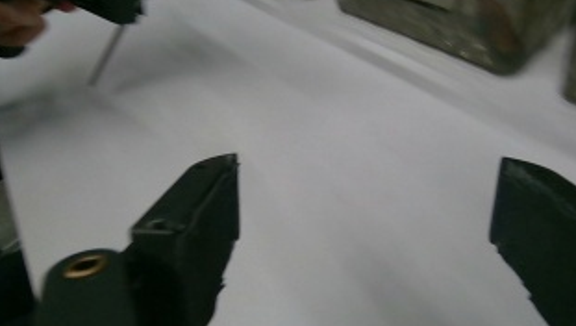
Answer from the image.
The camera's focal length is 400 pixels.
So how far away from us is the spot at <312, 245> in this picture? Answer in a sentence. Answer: It's about 18.9 cm away.
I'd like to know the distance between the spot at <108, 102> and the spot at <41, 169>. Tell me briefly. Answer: Estimated: 6.7 cm.
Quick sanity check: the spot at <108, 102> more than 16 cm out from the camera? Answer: yes
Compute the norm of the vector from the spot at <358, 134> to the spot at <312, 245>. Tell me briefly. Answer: Around 6.8 cm, point to point.
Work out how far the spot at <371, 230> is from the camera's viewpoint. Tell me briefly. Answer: 18.2 cm.
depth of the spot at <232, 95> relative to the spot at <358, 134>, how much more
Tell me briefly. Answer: Roughly 6.1 cm farther from the camera.
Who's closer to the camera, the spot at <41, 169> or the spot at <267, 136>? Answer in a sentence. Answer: I'd say the spot at <267, 136>.
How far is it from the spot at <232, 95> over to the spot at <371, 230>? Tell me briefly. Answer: Looks like 14.6 cm.
